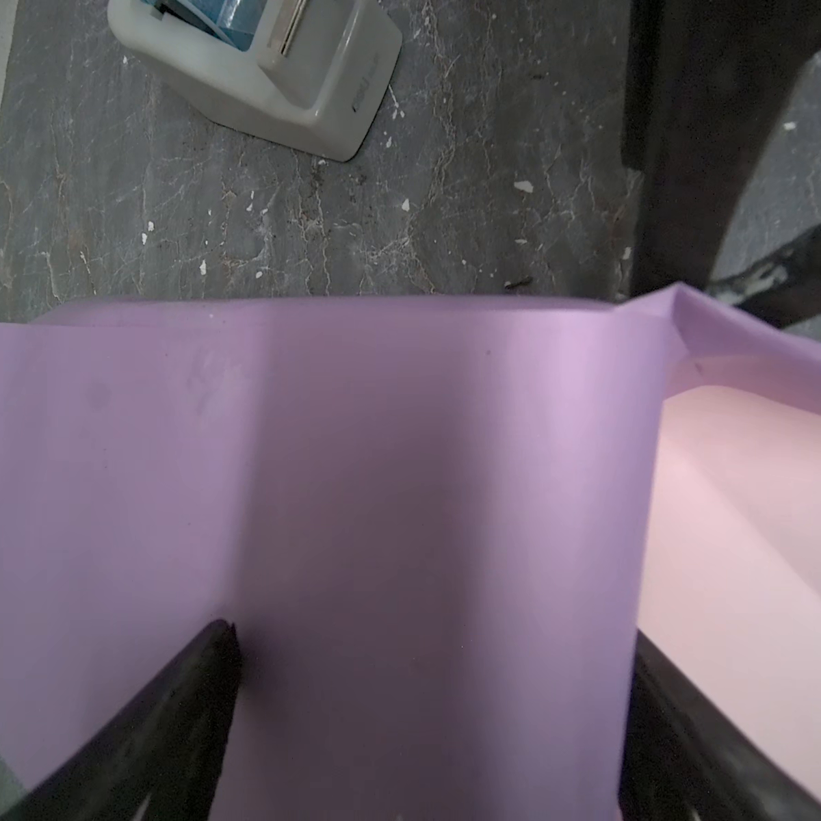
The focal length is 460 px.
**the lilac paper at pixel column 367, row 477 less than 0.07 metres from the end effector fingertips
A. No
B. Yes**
B

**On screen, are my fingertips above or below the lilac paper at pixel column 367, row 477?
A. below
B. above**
A

